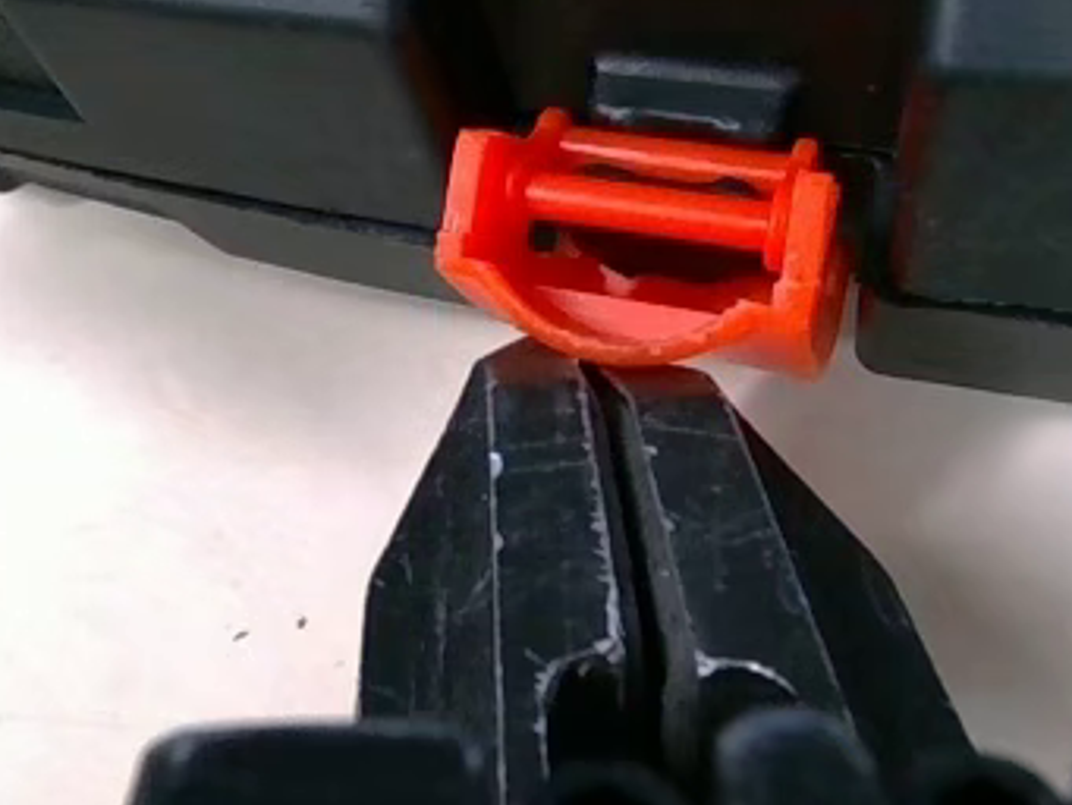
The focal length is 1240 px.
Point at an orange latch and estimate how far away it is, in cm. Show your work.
Pixel: (649, 240)
Edge pixels: (629, 366), (657, 135)
Size in the image = √((657 − 629)² + (366 − 135)²) = 233 px
Physical size ≈ 1.8 cm
Depth = focal length × physical size ÷ size in the image = 1240 × 1.8 ÷ 233 = 9.6 cm
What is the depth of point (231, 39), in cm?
9.2
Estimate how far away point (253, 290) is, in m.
0.147
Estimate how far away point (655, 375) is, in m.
0.099
